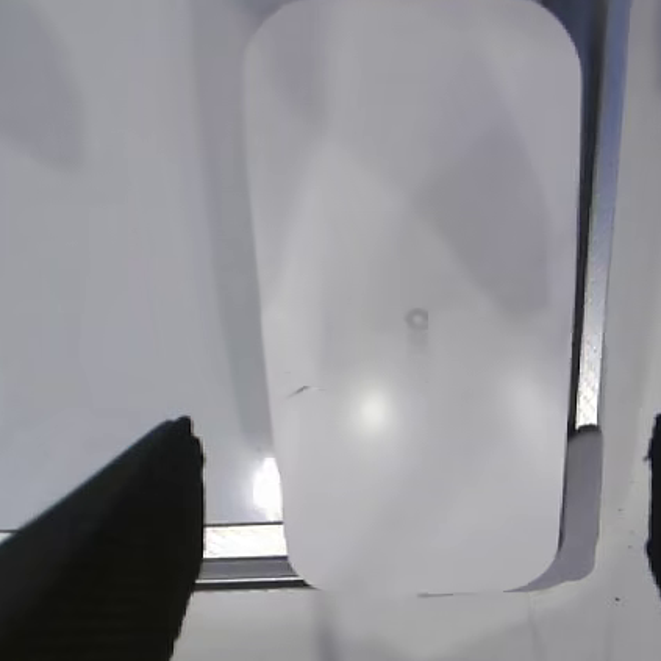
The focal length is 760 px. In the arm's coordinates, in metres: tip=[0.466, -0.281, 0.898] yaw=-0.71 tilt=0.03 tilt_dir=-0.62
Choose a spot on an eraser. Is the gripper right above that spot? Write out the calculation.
Eraser: at (416, 286)
Going straight down, the gripper lands at: (414, 351)
Gap right in the image ≈ 0.000 m
Gap up in the image ≈ 0.013 m
Image right, in the arm's axes = (cos(yaw), sin(yaw)) = (cos(-0.71), sin(-0.71)) = (0.758, -0.652)
Image up, in the arm's axes = (-sin(yaw), cos(yaw)) = (0.652, 0.758)
Move = gap right × image right + gap up × image up = 0.000 × (0.758, -0.652) + 0.013 × (0.652, 0.758) = (0.008, 0.010) m
Goal = tip + move = (0.466, -0.281) + (0.008, 0.010) = (0.474, -0.271) m
Distance to move = √(0.008² + 0.010²) = 0.013 m
Lined up (within 0.02 m)? 0.013 < 0.02, so yes
